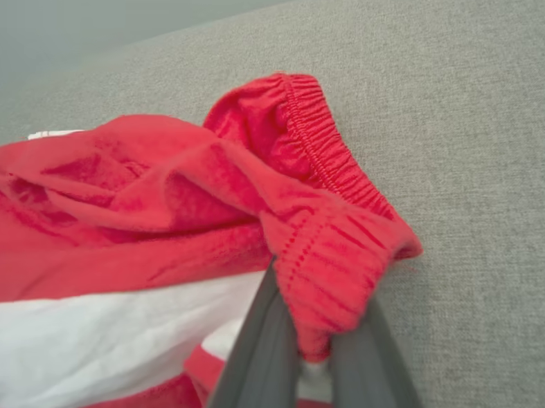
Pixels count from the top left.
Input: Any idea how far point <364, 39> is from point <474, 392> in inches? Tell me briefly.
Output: The distance from point <364, 39> to point <474, 392> is 8.3 inches.
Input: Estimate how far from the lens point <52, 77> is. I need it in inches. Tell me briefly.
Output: The camera is separated from point <52, 77> by 15.5 inches.
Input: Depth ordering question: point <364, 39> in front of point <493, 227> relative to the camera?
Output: No
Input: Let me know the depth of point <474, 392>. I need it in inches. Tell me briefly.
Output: From the viewpoint of this photo, point <474, 392> is 4.5 inches away.
